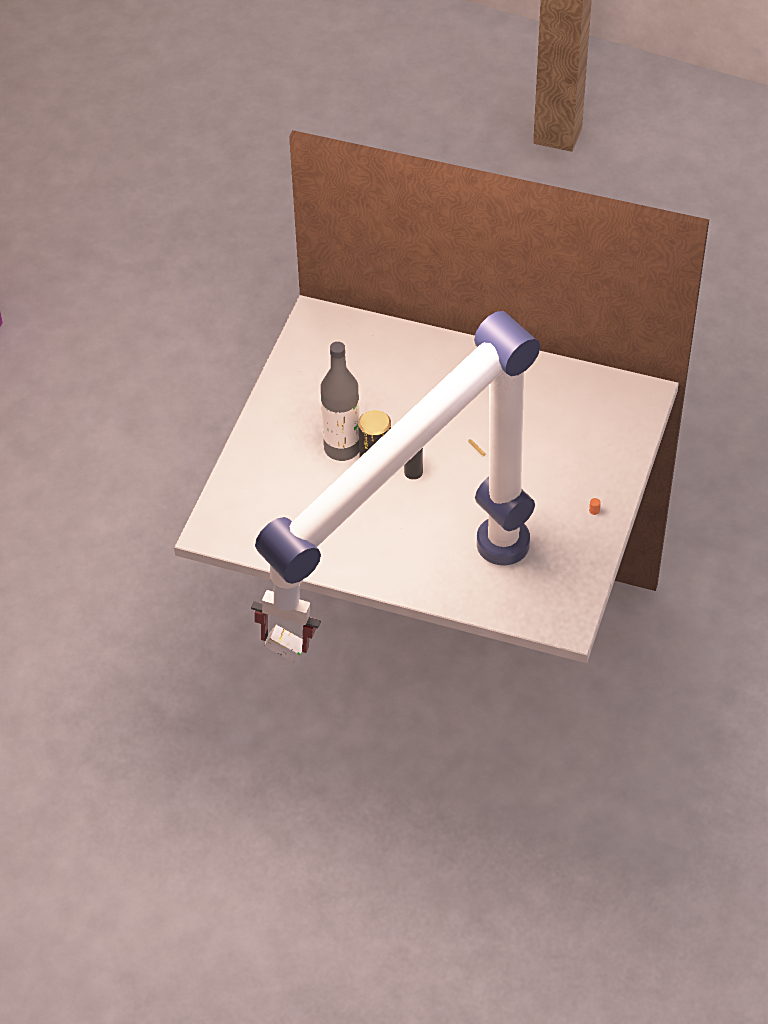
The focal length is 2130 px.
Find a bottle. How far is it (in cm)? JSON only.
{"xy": [340, 407], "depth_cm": 423.9}
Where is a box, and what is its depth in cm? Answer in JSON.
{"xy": [284, 643], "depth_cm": 391.2}
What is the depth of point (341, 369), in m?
4.187
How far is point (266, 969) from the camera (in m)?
4.504
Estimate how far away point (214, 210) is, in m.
5.948
